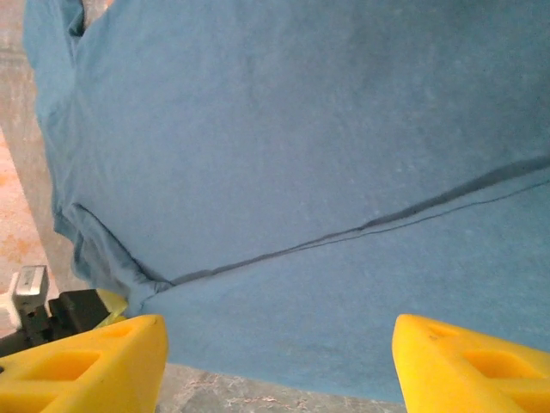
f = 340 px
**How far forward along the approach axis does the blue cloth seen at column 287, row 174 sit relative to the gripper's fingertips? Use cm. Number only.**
14

